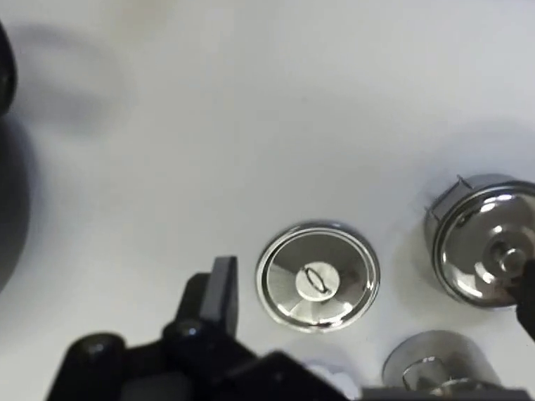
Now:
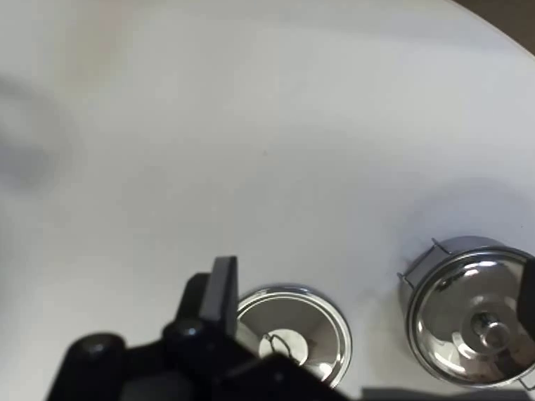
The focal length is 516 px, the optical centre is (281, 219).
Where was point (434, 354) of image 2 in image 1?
[456, 281]
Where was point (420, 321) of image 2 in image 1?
[444, 251]
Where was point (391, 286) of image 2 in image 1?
[417, 219]
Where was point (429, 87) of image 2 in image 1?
[456, 34]
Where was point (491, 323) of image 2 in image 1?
[509, 250]
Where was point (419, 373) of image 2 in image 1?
[442, 299]
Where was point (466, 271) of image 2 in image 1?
[486, 205]
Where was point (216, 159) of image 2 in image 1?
[258, 104]
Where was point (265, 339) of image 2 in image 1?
[301, 271]
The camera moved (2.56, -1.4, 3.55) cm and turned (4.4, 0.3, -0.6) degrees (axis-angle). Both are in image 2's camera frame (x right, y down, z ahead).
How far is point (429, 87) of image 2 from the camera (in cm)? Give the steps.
Match in image 1: (456, 34)
Lens distortion: small
Corrected for the turn = (456, 34) rotated by (-4.4, -0.3, 0.6) degrees = (451, 80)
Shift in x = 451 − 429 = 22 px
Pixels from centre = 451 − 281 = 170 px
Depth = (focal length × move right − pixels from centre × move ahead) / shift = (516 × 2.56 − 170 × 3.55) / 22 = (1320.96 − 603.5) / 22 = 717.46 / 22 = 32.6 cm
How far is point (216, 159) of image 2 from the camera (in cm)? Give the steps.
Match in image 1: (258, 104)
Lens distortion: small
Corrected for the turn = (258, 104) rotated by (-4.4, -0.3, 0.6) degrees = (257, 145)
Shift in x = 257 − 216 = 41 px
Pixels from centre = 257 − 281 = -24 px
Depth = (focal length × move right − pixels from centre × move ahead) / shift = (516 × 2.56 − (-24) × 3.55) / 41 = (1320.96 − (-85.2)) / 41 = 1406.16 / 41 = 34.3 cm
